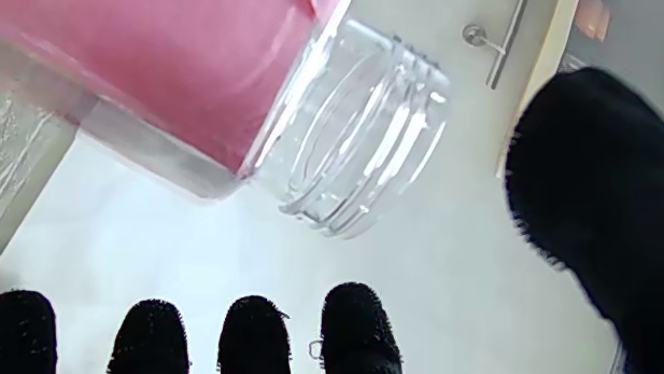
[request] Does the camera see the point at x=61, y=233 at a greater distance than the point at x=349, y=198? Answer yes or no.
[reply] Yes
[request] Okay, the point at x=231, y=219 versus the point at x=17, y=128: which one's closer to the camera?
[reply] The point at x=17, y=128
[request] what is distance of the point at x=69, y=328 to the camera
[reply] 50.5 cm
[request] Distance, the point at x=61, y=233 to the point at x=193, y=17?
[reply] 48.2 cm
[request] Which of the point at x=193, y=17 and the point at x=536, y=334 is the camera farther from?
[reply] The point at x=536, y=334
